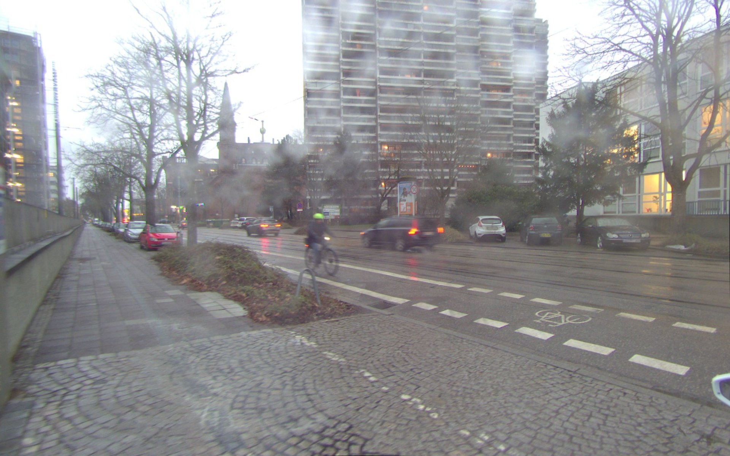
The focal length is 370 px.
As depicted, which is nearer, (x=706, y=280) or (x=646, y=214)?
(x=706, y=280)

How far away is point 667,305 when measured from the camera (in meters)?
6.15

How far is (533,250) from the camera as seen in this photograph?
15.2 m

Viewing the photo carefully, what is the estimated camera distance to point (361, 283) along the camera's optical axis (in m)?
9.11

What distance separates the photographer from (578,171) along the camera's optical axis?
70.4 feet

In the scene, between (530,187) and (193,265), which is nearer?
(193,265)

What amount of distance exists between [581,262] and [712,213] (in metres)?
16.9

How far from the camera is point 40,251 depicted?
7130mm

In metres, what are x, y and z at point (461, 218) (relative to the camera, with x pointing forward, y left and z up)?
(29.77, -7.41, 0.95)

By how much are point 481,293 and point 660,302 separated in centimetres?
296

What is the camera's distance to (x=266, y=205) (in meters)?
65.1

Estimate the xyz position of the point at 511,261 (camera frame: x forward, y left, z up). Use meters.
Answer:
(11.82, -4.54, -0.93)

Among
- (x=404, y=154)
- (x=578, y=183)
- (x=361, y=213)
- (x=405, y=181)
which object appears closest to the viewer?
(x=578, y=183)

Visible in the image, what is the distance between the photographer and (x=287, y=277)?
10126mm

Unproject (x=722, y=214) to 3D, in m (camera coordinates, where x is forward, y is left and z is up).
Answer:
(20.79, -19.68, 0.89)

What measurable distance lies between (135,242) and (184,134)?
44.9 feet

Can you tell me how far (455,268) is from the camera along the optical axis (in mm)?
10611

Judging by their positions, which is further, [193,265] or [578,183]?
[578,183]

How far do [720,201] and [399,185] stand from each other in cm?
1962

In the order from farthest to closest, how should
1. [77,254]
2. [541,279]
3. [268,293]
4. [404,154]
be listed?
[404,154]
[77,254]
[541,279]
[268,293]

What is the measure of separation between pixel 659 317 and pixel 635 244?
1230 cm

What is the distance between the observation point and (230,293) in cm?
749

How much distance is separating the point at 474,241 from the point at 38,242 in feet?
58.9
